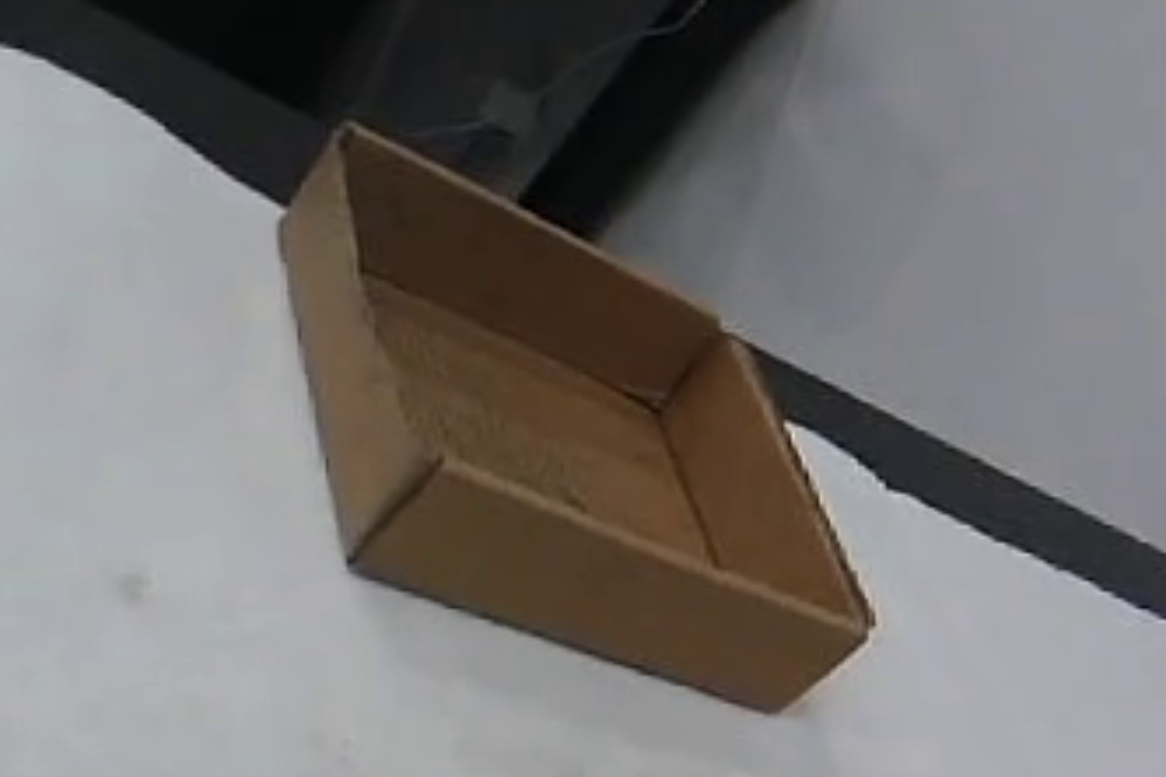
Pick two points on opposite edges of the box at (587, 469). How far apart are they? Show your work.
True span ≈ 18.4 cm
Opposite edges: (295, 312), (872, 622)
Span in the image = √((872 - 295)² + (622 - 312)²) = 655 px
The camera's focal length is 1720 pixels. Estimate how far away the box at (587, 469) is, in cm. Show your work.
Distance from the camera = focal length · true span / span in the image = 1720 · 18.4 / 655 = 48.3 cm
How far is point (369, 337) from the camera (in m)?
0.44
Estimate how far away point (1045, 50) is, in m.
1.13
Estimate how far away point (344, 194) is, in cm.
47.6
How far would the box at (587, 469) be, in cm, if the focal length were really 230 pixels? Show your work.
Distance from the camera = focal length · true span / span in the image = 230 · 18.4 / 655 = 6.5 cm
